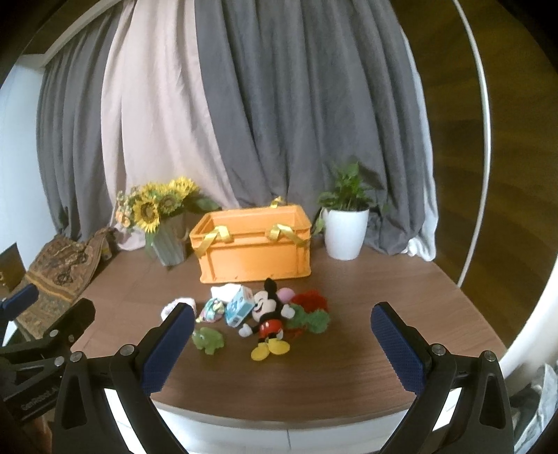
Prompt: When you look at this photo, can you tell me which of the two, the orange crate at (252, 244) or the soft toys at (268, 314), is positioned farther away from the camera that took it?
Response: the orange crate

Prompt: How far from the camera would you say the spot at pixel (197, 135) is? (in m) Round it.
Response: approx. 0.60m

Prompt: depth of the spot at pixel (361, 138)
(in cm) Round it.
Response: approx. 54cm

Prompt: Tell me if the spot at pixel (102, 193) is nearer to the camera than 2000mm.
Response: yes

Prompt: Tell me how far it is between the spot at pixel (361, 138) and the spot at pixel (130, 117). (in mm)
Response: approx. 780mm

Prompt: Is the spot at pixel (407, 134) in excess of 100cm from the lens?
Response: no

